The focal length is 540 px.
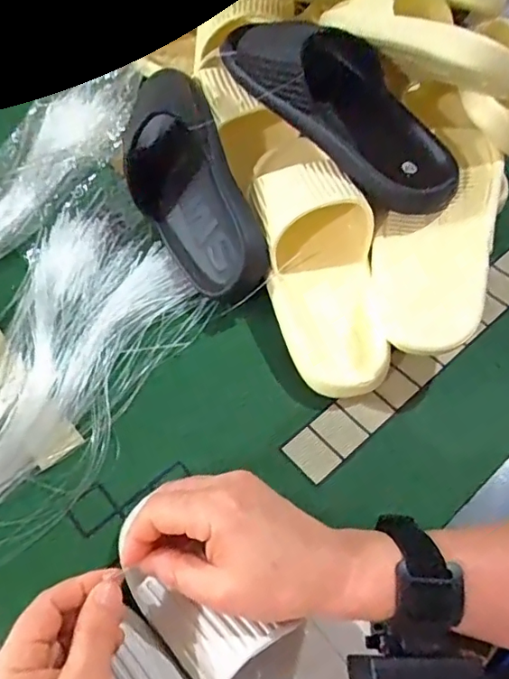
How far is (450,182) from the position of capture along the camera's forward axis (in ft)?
1.530

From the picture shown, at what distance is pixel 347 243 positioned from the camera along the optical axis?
1.537ft

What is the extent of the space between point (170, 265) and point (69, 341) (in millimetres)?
121

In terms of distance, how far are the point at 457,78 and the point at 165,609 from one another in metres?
0.438

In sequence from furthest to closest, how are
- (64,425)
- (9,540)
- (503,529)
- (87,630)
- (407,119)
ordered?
1. (407,119)
2. (64,425)
3. (9,540)
4. (503,529)
5. (87,630)

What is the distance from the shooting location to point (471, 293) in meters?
0.421

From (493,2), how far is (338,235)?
0.921ft

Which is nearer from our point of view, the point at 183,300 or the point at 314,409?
the point at 314,409

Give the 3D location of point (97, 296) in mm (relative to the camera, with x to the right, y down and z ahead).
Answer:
(-145, -39, 497)

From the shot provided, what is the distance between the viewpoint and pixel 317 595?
0.922 feet

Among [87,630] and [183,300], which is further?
[183,300]

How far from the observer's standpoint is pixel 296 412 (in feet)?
1.453

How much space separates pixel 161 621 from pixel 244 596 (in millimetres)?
78

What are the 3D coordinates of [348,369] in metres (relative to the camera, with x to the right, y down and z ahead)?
(0.077, 0.025, 0.441)

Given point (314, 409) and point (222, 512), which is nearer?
point (222, 512)

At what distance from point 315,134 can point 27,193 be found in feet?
1.008

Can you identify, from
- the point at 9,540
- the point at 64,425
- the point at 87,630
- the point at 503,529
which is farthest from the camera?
the point at 64,425

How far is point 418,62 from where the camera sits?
44.5cm

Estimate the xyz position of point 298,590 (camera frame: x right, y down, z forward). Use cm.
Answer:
(2.2, 12.8, 27.7)

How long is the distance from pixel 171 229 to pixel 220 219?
6.2 centimetres

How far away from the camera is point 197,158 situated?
0.495 metres

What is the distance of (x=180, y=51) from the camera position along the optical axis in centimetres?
70.6

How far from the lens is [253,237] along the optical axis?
18.24 inches
